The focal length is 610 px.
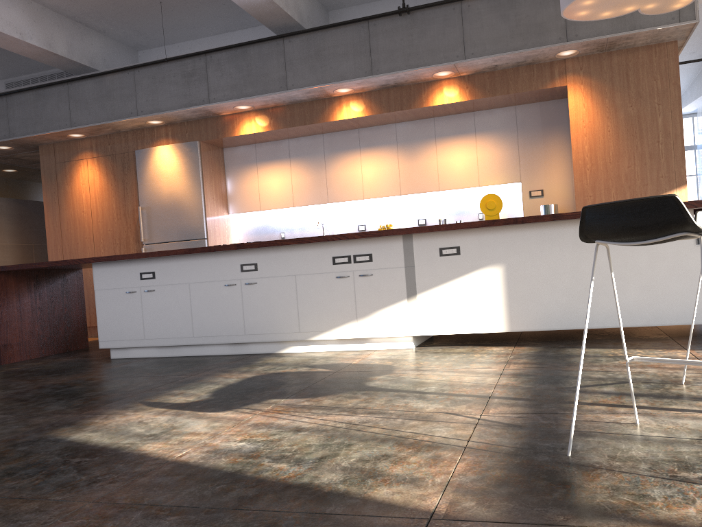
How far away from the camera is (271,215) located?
328 inches

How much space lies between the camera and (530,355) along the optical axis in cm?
410

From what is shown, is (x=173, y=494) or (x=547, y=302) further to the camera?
(x=547, y=302)

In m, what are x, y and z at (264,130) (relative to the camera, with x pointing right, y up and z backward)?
(-1.38, 1.80, -7.46)

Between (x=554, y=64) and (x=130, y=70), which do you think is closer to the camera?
(x=554, y=64)

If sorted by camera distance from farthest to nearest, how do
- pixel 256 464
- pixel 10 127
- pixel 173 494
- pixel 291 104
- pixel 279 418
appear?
pixel 10 127 → pixel 291 104 → pixel 279 418 → pixel 256 464 → pixel 173 494

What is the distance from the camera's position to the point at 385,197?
7.69m

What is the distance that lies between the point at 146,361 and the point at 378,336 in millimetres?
2116

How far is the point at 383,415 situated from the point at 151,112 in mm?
5944

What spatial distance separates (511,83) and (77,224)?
19.6 ft

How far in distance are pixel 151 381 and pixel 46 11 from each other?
5275 mm

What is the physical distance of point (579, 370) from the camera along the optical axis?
205 centimetres

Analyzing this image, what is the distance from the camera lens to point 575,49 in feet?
20.1

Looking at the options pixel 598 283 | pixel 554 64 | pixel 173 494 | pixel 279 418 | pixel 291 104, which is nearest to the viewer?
pixel 173 494

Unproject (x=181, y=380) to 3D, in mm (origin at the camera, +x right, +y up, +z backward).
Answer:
(-1344, -713, -4176)

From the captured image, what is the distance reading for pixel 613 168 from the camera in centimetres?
631

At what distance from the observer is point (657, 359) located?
218 centimetres

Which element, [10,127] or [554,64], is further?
[10,127]

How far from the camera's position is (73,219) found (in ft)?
27.4

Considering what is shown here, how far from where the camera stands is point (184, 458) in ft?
7.68

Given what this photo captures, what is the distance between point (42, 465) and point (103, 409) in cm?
103

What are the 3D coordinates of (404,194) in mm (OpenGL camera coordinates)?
(346, 1020, -7532)

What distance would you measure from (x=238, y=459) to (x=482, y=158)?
5.68m
